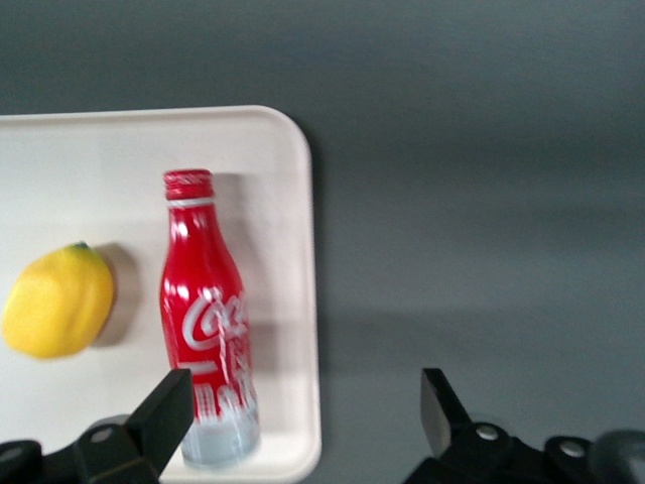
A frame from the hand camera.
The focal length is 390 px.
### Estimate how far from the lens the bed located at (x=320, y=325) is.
Not found.

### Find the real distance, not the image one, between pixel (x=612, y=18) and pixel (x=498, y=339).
217 mm.

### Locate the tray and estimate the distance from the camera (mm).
(x=273, y=171), 259 mm

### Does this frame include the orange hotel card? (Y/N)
N.

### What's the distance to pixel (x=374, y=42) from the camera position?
246 mm.

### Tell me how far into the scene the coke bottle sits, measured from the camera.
217 mm.

